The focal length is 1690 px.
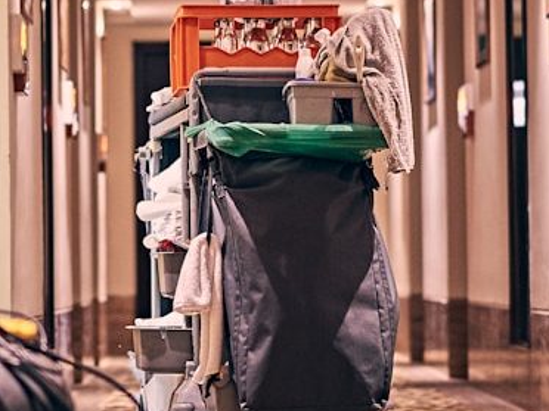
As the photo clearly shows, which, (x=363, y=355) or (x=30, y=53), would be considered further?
(x=30, y=53)

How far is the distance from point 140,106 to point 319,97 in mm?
10533

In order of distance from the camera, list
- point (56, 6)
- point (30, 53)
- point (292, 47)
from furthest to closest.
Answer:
1. point (56, 6)
2. point (30, 53)
3. point (292, 47)

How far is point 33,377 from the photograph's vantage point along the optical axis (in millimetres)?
2974

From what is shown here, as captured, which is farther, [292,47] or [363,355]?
[292,47]

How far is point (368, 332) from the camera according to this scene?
17.8 ft

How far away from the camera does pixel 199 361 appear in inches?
217

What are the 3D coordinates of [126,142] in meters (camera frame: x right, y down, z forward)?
(-1.42, -0.61, 16.07)

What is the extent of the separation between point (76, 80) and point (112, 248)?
4536 millimetres

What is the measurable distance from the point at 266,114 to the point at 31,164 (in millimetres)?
2587

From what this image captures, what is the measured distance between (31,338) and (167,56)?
512 inches

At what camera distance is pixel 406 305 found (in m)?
14.2

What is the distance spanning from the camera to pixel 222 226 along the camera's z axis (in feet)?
18.0

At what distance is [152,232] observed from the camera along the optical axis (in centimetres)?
658

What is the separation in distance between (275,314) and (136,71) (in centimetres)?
1098

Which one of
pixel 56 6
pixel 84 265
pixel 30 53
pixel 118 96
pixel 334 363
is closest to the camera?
pixel 334 363

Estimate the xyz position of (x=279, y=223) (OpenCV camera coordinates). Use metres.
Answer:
(0.02, 0.06, 5.44)

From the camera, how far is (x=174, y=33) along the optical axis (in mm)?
6626

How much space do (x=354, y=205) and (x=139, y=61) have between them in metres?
10.8

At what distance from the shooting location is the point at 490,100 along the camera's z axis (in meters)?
9.94

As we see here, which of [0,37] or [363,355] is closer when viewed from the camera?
[363,355]

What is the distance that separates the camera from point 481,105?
33.7ft

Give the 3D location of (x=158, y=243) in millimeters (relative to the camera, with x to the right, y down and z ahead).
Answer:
(-420, 139, 6113)
